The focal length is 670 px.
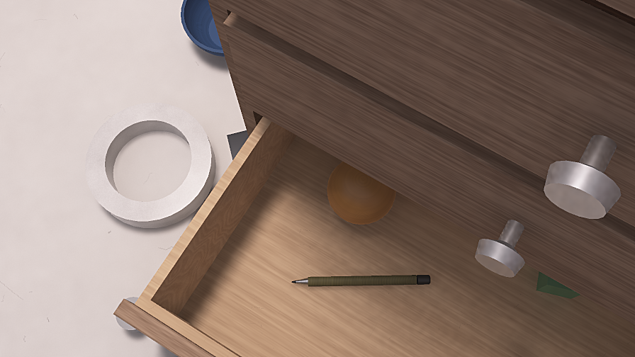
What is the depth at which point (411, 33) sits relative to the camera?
0.269 meters

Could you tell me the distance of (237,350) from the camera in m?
0.537

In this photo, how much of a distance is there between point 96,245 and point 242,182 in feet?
0.525

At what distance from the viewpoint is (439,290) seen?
1.806ft

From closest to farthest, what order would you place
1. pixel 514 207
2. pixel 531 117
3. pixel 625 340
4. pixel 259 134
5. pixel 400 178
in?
pixel 531 117 < pixel 514 207 < pixel 400 178 < pixel 259 134 < pixel 625 340

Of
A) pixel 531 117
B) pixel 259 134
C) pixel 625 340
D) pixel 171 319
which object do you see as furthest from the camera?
pixel 625 340

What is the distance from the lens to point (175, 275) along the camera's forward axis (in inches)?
19.13

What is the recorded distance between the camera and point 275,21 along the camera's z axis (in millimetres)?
327

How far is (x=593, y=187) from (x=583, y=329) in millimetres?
340

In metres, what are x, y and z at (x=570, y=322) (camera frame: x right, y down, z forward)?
(0.205, 0.117, 0.541)

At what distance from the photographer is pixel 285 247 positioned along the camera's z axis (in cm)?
56.4

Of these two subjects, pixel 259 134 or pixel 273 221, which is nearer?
pixel 259 134

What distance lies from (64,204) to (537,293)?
41.7 cm

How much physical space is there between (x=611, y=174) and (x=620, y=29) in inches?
3.27

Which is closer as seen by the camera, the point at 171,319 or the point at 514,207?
the point at 514,207

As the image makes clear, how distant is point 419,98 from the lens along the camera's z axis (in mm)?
313

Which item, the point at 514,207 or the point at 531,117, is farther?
the point at 514,207

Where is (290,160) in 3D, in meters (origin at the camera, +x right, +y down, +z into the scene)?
(-0.023, -0.016, 0.589)

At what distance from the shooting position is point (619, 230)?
0.323 metres

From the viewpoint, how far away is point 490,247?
1.203 ft

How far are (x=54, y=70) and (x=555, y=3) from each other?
1.760 feet

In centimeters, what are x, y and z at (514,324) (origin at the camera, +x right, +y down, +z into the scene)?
(16.0, 11.9, 54.1)

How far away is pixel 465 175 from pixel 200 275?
0.882 ft
